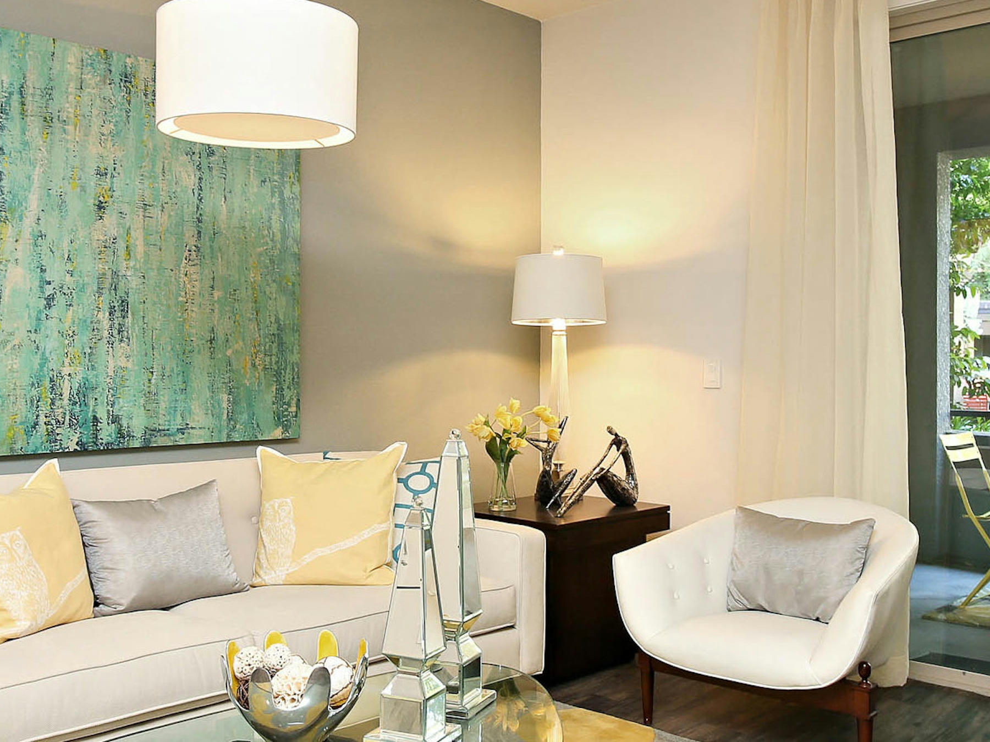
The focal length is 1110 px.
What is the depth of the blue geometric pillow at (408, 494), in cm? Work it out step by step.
Opposite edges: (405, 462), (394, 568)
Actual size ≈ 33.2 cm
Size in pixels = sqrt((405 - 394)^2 + (568 - 462)^2) = 107 px
Depth = focal length * actual size / size in pixels = 1110 * 33.2 / 107 = 344.4 cm
